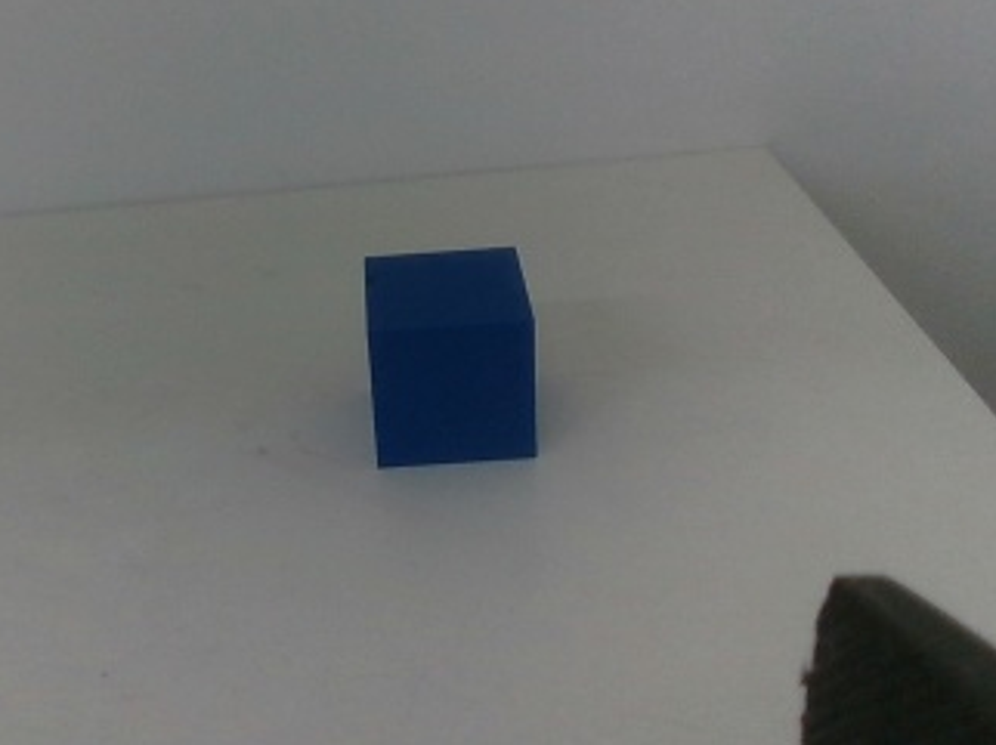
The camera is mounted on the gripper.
Input: Is the blue cube at <453, 357> less than 0.49 m from where the fingers end?
A: Yes B: No
Output: A: Yes
